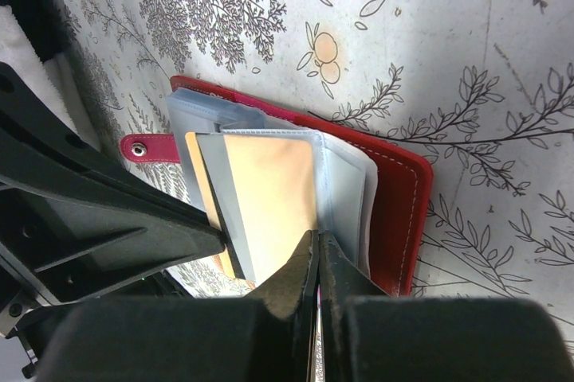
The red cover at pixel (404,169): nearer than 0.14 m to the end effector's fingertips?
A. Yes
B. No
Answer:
A
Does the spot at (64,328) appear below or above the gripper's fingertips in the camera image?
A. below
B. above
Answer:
A
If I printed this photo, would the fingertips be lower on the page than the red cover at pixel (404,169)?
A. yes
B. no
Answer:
A
